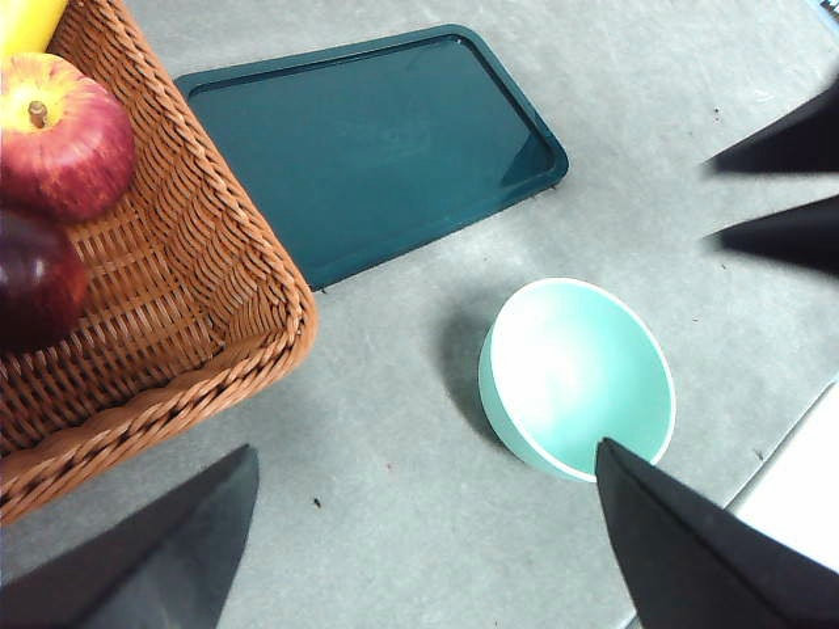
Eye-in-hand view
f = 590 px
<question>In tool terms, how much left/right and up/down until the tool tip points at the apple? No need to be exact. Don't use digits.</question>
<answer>Left: sixteen centimetres / up: five centimetres.</answer>
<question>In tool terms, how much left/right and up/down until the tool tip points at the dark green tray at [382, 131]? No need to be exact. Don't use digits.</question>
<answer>Left: three centimetres / up: five centimetres.</answer>
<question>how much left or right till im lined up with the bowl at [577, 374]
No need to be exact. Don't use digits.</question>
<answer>Right: ten centimetres.</answer>
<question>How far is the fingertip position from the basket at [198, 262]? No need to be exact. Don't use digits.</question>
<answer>Twenty-three centimetres.</answer>
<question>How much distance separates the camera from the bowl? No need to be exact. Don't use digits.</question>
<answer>Forty-one centimetres.</answer>
